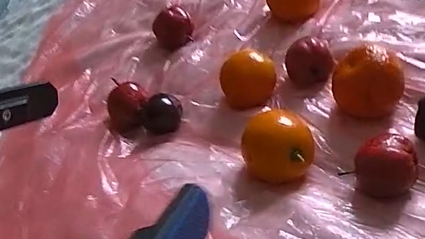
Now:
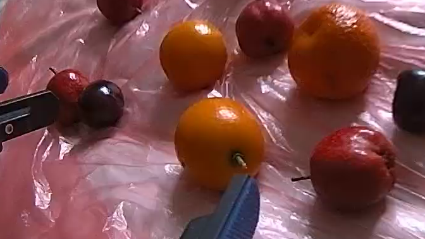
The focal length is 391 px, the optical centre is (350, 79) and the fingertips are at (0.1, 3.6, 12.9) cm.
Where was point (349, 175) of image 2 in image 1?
[385, 168]
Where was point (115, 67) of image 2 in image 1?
[171, 84]
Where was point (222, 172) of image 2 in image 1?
[283, 167]
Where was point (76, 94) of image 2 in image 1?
[139, 103]
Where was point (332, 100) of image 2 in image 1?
[365, 118]
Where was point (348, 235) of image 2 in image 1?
[382, 214]
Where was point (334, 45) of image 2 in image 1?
[372, 75]
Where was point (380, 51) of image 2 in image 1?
[404, 82]
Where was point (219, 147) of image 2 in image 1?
[282, 147]
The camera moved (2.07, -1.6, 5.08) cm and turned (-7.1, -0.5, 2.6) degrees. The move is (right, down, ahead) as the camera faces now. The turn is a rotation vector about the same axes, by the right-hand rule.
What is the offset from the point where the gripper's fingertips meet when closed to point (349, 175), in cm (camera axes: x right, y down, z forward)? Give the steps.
In image 1: (385, 168)
Lens distortion: small
Without the rotation = (385, 168) rotated by (7.1, 0.5, -2.6) degrees = (391, 117)
Disparity in y = 117 - 175 = -58 px
Pixels from centre = 117 - 79 = 38 px
Depth = (focal length * move down - pixels from centre * move ahead) / disparity = (391 * (-1.6) - 38 * 5.08) / (-58) = (-625.6 - 193.04) / (-58) = -818.64 / (-58) = 14.1 cm
Right of the camera ≈ -0.1 cm
Down from the camera ≈ 3.6 cm
From the fingertips = (right, down, depth) - fingertips = (-0.1, 3.6, 14.1) - (0.1, 3.6, 12.9) = (-0.2, 0.0, 1.2) cm
Would the fingertips close on that exact spot? maybe
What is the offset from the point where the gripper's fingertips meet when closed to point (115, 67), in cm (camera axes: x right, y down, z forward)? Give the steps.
In image 1: (171, 84)
Lens distortion: too large to triangulate
Depth ≈ 21.6 cm
Right of the camera ≈ -15.0 cm
Down from the camera ≈ -0.8 cm
From the fingertips = (right, down, depth) - fingertips = (-15.0, -0.8, 21.6) - (0.1, 3.6, 12.9) = (-15.1, -4.4, 8.7) cm
Would the fingertips close on that exact spot? no
